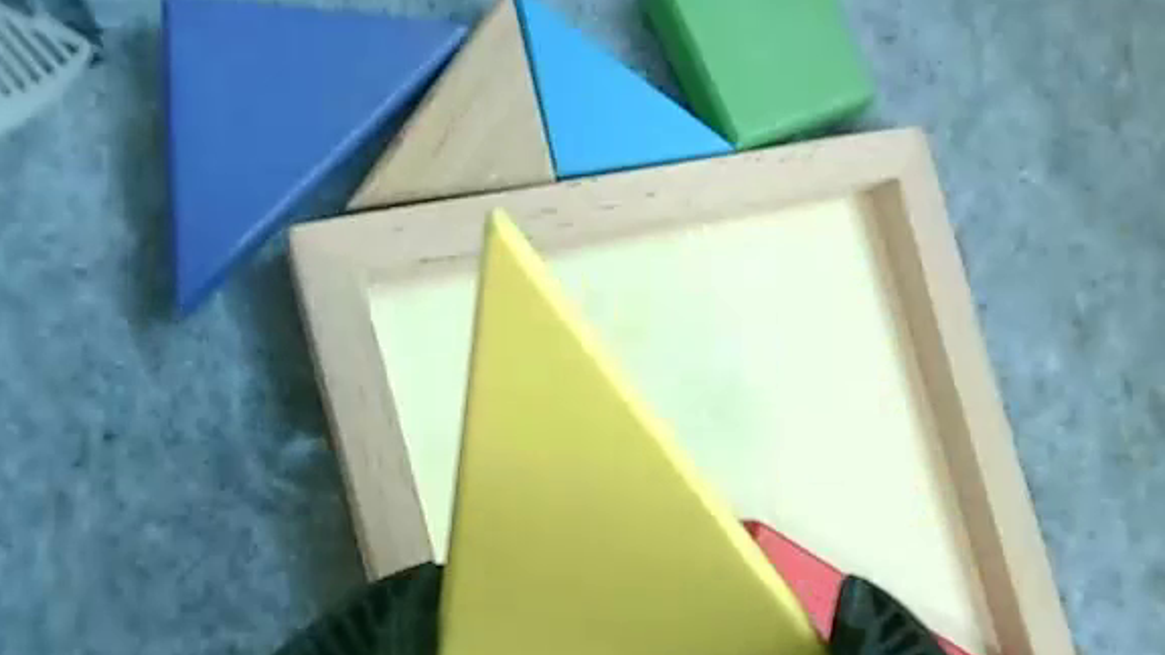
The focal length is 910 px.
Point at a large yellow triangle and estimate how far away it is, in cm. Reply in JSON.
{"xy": [578, 580], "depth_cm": 10.1}
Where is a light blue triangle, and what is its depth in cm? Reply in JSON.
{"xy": [588, 102], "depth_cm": 15.0}
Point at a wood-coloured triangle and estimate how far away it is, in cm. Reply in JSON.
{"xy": [467, 134], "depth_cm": 14.2}
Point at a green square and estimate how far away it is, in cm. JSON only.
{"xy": [760, 35], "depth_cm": 16.2}
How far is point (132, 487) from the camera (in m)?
0.13
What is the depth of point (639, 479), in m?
0.10
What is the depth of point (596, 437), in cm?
9.5
